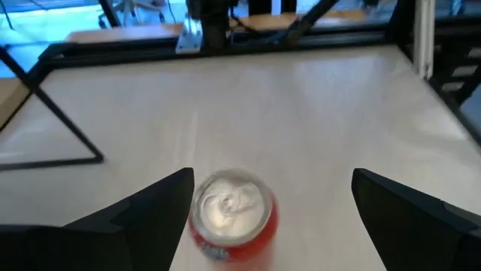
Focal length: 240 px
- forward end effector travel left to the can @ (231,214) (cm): 3.4
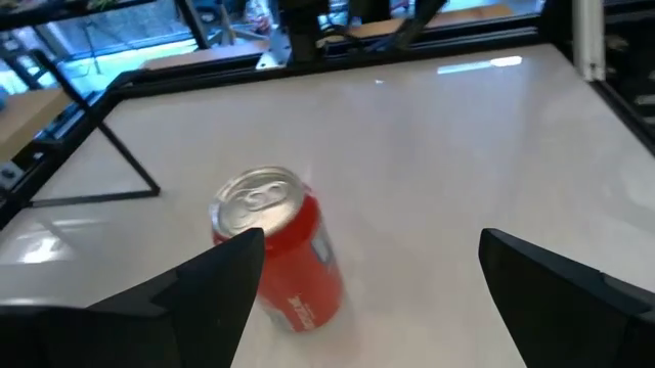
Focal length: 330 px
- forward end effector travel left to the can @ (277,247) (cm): 5.4
